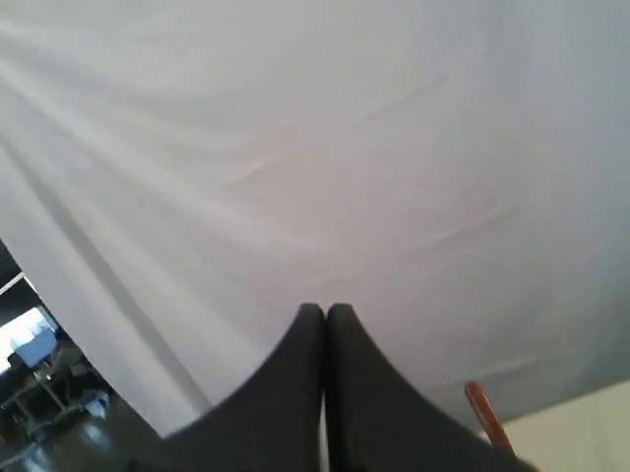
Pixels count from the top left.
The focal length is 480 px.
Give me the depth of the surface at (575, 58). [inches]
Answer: 24.8 in
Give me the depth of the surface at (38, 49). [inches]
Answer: 28.2 in
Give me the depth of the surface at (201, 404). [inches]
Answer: 34.0 in
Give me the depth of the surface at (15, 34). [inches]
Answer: 27.9 in
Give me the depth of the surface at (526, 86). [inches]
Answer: 25.7 in
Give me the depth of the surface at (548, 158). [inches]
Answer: 26.8 in
